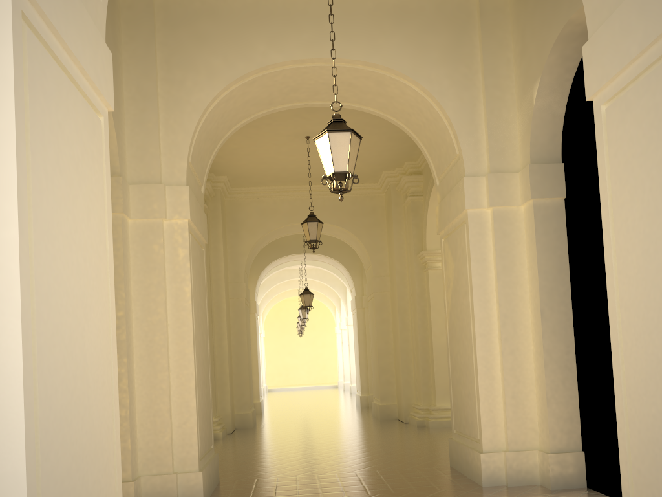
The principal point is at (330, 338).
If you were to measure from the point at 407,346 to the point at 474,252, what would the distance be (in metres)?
7.59

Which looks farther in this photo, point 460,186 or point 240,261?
point 240,261

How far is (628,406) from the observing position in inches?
159

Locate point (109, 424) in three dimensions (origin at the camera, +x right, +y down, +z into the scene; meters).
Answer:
(-1.46, 0.56, 3.74)

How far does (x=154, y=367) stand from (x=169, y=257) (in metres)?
1.39

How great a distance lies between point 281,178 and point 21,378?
1318 cm

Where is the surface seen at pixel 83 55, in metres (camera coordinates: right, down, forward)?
(-1.53, -1.75, 3.50)

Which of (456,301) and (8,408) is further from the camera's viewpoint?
(456,301)

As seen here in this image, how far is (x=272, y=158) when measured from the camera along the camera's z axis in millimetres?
13467

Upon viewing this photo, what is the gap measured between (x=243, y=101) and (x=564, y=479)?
6.55 m

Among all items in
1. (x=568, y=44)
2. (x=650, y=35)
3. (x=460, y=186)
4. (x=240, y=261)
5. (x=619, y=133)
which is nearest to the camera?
(x=650, y=35)

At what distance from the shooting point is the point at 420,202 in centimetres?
1425

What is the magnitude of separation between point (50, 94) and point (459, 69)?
5.90 m

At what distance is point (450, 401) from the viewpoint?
28.3 ft

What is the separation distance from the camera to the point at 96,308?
11.8 ft

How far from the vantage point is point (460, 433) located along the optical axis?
27.3ft

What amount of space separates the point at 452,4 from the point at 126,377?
6372mm

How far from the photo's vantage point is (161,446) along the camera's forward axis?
690 cm

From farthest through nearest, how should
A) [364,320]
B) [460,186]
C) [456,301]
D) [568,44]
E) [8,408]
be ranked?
[364,320], [456,301], [460,186], [568,44], [8,408]

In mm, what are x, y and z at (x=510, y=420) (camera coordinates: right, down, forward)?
(2282, 1042, 7201)

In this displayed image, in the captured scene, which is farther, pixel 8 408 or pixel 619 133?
pixel 619 133

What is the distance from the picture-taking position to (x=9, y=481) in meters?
2.56

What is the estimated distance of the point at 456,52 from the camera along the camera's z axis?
7.48 meters
